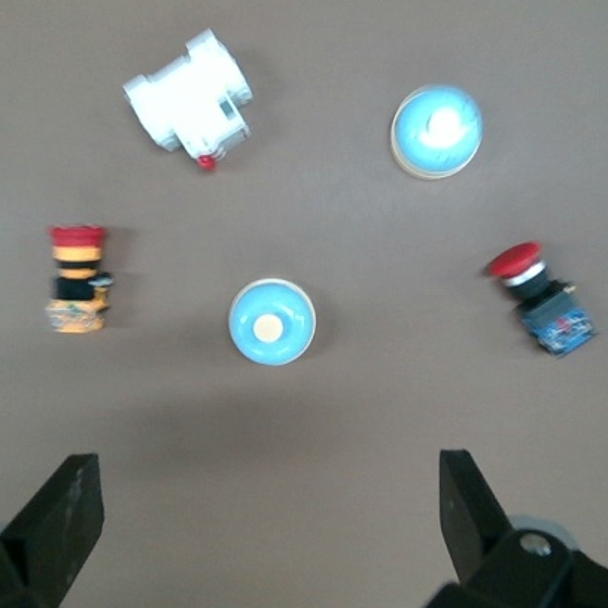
**Question:** In a NumPy image array indexed as img[row, col] with row 0 at the top, is the row index of the white breaker larger than that of the red-capped button at pixel column 514, row 261?
A: no
B: yes
**Answer:** A

**Question:** Poking the white breaker so it drifts away from the red-capped button at pixel column 514, row 261: right or left side, as the camera sees it?
A: right
B: left
**Answer:** A

**Question:** If each object's y is its pixel distance from the top edge of the image, which is nearer zero, the red-capped button at pixel column 514, row 261 or the white breaker?
A: the white breaker
B: the red-capped button
**Answer:** A

**Question:** From this camera angle, which side of the white breaker should you search to find the red-capped button at pixel column 514, row 261: left or right?
A: left
B: right
**Answer:** B

